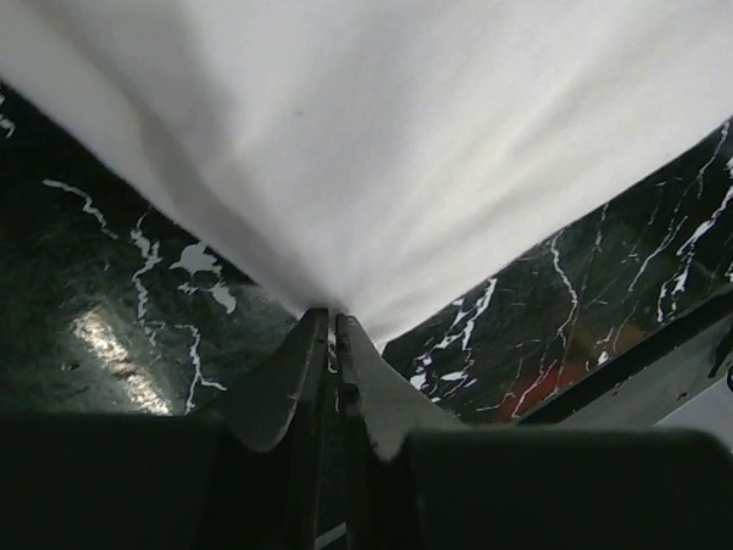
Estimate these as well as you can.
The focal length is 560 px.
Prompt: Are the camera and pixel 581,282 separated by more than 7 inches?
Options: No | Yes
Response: Yes

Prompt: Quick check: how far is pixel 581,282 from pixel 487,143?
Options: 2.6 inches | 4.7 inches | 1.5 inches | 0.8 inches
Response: 4.7 inches

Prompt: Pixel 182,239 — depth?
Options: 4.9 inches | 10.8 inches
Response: 4.9 inches

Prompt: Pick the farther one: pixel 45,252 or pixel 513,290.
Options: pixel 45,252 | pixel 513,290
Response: pixel 513,290

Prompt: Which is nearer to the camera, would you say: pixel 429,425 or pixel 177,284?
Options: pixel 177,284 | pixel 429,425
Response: pixel 429,425

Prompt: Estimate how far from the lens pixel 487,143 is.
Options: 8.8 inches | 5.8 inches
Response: 5.8 inches

